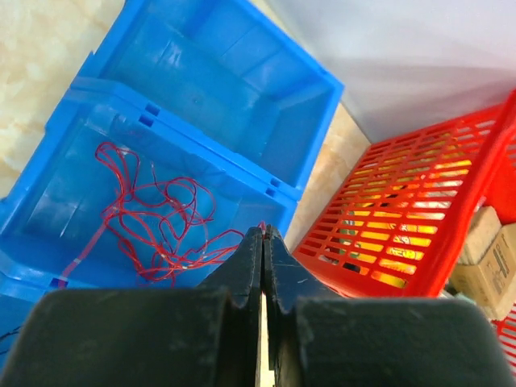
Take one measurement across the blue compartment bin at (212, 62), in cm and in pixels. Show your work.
Actual span ≈ 24.0 cm
Edges: (121, 14), (326, 131)
Span in pixels = sqrt((326 - 121)^2 + (131 - 14)^2) = 236 px
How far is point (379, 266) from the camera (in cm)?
31.9
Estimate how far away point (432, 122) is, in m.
0.469
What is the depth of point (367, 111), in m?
0.526
